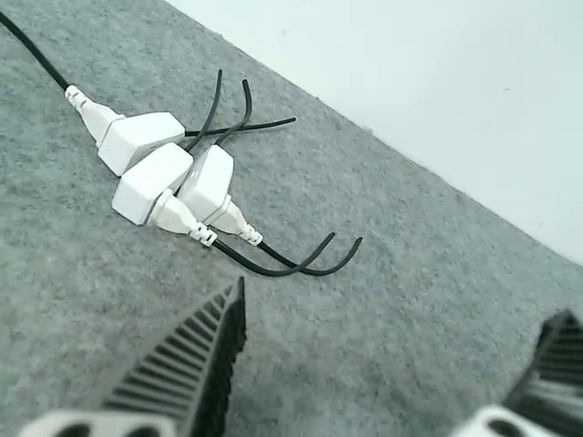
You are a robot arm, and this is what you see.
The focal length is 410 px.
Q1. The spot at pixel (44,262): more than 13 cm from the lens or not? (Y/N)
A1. Y

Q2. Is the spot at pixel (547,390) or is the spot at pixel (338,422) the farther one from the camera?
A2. The spot at pixel (338,422)

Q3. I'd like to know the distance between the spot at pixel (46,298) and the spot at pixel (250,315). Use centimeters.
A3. Approximately 9.1 cm

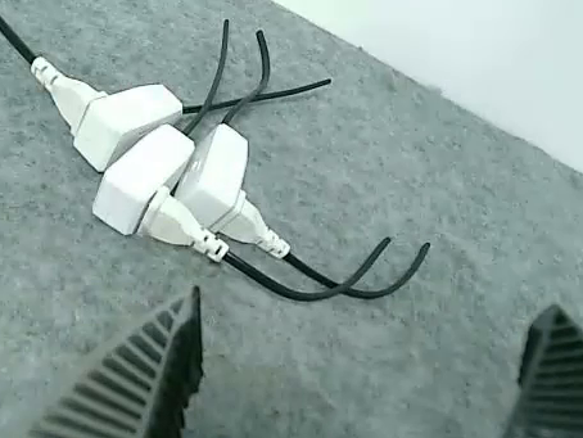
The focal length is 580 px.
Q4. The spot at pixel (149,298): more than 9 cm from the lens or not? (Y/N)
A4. Y

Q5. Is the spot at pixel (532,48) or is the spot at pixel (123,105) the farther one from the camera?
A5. The spot at pixel (532,48)

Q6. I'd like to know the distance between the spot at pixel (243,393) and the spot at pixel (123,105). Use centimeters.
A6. Approximately 11.3 cm

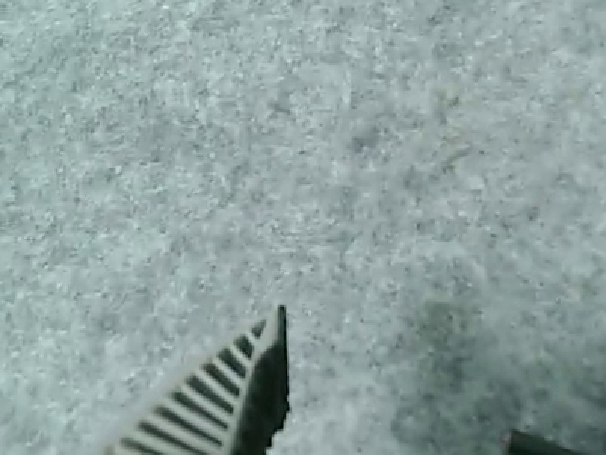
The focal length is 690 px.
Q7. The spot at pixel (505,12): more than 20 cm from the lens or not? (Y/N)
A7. N

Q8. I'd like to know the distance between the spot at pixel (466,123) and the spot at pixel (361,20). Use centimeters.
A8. Approximately 3.7 cm

